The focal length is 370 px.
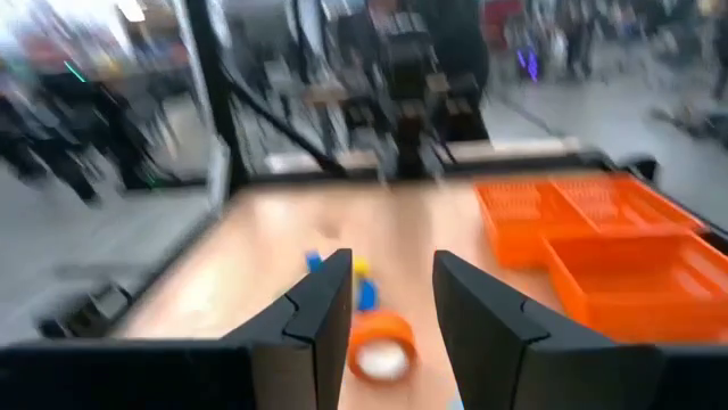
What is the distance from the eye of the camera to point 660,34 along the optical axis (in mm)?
4589

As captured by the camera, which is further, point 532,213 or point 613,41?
point 613,41

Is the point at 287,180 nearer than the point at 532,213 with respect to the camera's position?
No

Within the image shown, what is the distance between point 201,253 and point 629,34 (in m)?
6.03

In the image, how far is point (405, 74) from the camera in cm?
51.5

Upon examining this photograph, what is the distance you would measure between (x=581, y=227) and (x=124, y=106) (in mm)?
847

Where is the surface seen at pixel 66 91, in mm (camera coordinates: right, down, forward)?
(-532, -204, 657)

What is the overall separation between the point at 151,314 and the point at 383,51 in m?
0.45

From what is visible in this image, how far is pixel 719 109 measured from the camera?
138.00 inches

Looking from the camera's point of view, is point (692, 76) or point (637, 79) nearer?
point (692, 76)

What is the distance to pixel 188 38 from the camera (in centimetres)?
65.2

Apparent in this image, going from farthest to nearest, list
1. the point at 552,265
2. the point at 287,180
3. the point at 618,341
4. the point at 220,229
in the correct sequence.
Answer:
the point at 287,180, the point at 220,229, the point at 552,265, the point at 618,341

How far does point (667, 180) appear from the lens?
2.53 metres

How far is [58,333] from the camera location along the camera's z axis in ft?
1.19

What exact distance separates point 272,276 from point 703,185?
10.140 ft

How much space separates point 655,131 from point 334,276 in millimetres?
4446

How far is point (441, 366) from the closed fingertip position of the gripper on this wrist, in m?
0.27

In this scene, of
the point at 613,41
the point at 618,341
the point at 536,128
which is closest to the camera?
the point at 618,341

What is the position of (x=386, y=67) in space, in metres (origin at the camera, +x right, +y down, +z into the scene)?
(0.034, -0.193, 0.519)

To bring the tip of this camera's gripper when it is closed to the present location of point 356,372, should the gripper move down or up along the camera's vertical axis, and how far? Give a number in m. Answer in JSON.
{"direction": "down", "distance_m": 0.126}

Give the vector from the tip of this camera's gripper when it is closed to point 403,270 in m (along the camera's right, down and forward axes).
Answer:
(0.042, 0.065, 0.362)

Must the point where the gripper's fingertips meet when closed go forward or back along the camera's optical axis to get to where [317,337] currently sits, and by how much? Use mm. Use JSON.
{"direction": "back", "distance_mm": 49}

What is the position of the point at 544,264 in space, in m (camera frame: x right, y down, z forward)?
(0.217, 0.071, 0.438)

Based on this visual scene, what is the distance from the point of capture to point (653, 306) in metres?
0.30

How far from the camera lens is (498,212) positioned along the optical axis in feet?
1.84

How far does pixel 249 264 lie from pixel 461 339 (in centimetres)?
46.8

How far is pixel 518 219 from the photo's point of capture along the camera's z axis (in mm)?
555
